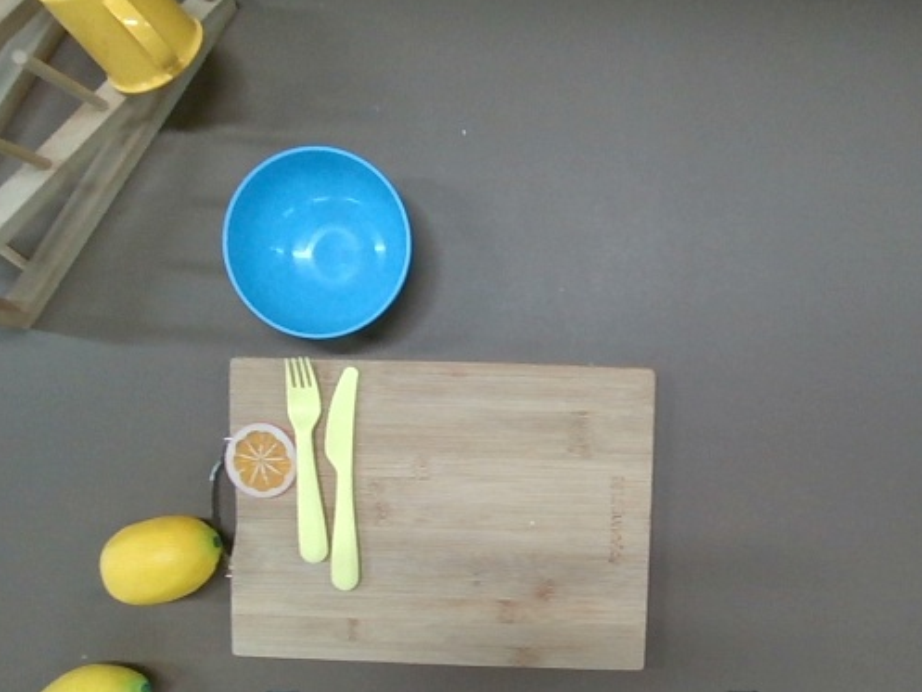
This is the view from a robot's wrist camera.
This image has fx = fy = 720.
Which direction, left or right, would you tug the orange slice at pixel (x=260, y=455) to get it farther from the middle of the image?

Left.

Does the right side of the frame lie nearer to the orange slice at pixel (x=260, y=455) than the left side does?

No.

